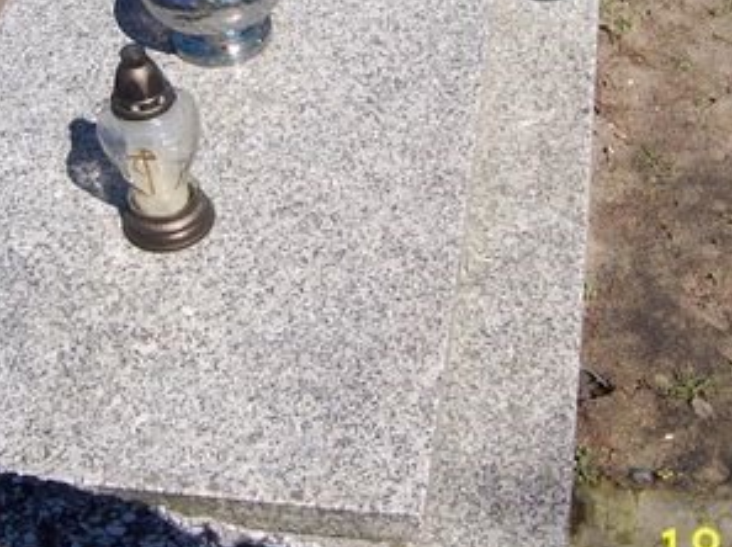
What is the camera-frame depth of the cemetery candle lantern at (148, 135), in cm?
167.6
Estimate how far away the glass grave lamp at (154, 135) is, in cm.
167.6
